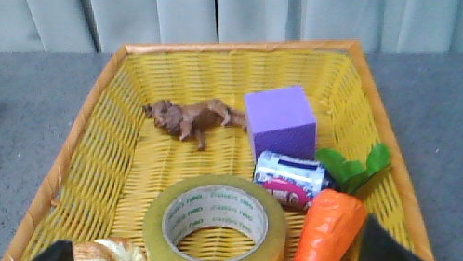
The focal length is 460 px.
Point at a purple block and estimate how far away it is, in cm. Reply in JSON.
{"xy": [280, 115], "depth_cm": 43.5}
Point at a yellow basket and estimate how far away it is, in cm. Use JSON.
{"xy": [116, 161], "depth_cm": 46.8}
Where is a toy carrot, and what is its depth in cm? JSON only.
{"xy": [336, 215], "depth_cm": 34.3}
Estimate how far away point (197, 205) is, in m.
0.393
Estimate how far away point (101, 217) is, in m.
0.419
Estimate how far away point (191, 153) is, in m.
0.492
